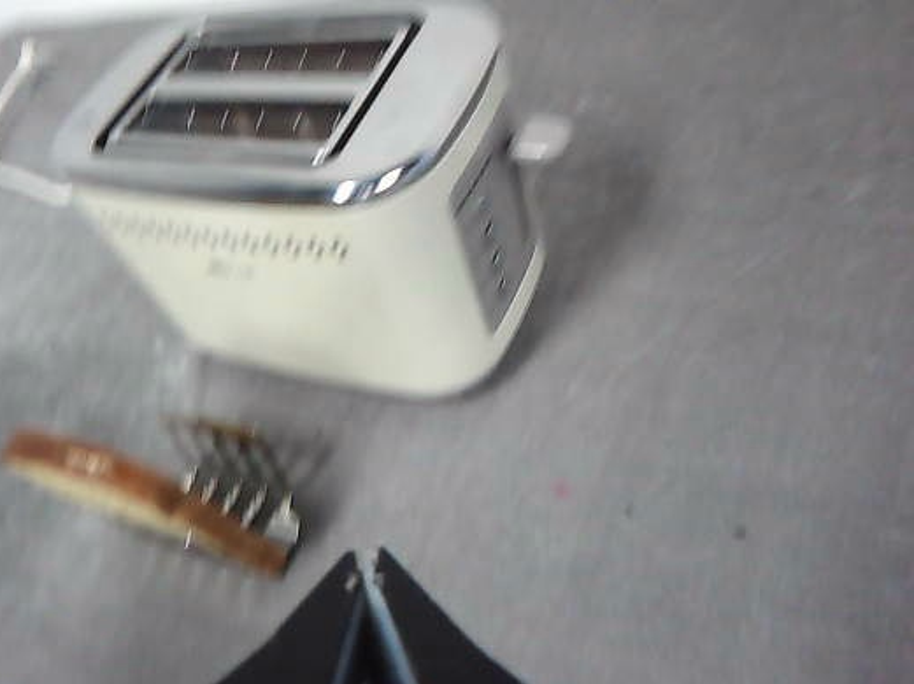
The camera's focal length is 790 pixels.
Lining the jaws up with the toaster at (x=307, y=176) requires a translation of 2.8 centimetres to the left and 4.4 centimetres up.
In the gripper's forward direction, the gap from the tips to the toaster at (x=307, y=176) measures 28.0 centimetres.
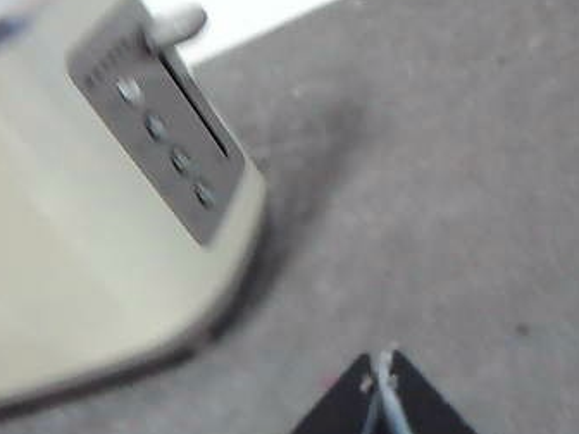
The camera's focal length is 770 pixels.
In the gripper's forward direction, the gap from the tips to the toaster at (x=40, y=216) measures 22.0 centimetres.
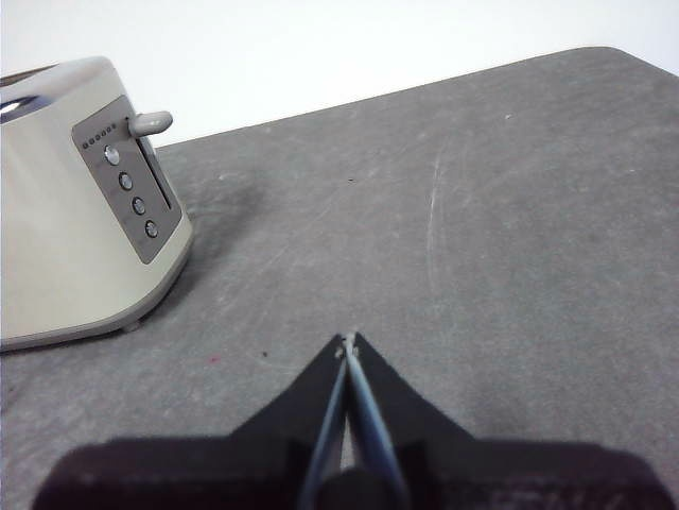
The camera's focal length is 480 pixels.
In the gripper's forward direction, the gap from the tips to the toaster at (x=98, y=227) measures 21.5 centimetres.
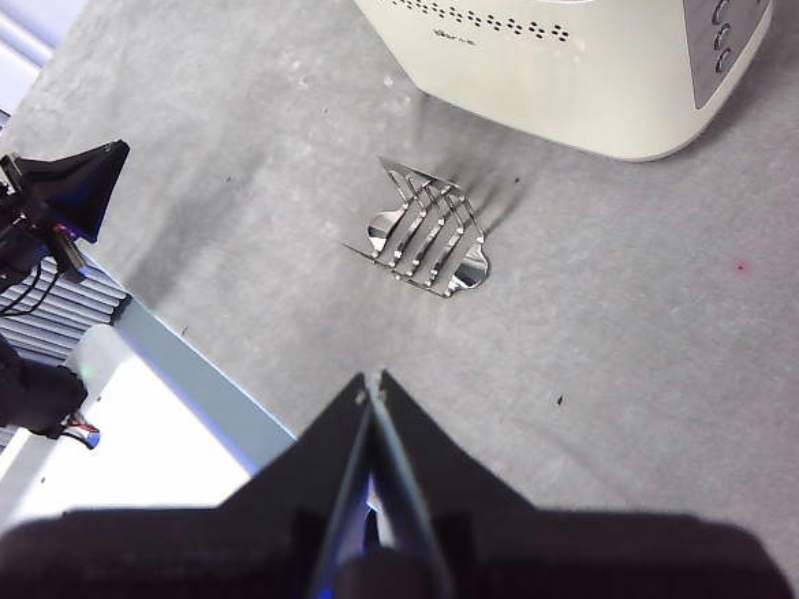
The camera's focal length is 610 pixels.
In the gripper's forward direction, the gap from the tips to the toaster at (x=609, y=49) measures 22.8 centimetres.
